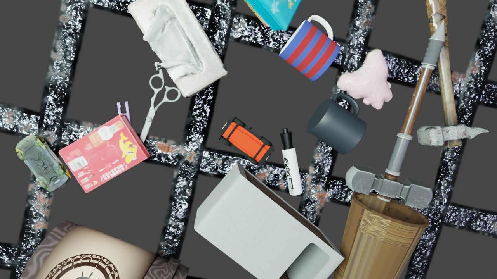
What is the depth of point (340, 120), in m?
0.610
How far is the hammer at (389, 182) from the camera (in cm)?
62.7
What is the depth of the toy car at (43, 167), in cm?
62.5
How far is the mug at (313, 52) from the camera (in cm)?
62.4
